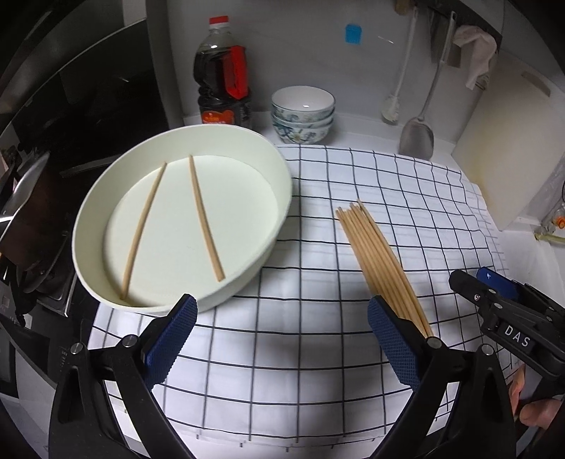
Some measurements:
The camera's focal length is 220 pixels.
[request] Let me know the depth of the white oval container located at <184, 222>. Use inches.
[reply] Somewhere near 10.1 inches.
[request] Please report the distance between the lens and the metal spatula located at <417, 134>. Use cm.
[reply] I'd estimate 35.1 centimetres.
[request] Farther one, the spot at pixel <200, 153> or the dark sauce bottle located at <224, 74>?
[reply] The spot at pixel <200, 153> is more distant.
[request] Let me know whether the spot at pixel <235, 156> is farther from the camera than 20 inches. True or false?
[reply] False.
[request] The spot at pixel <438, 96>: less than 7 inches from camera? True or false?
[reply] False.
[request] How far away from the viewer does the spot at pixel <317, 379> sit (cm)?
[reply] The spot at pixel <317, 379> sits about 18.5 centimetres away.
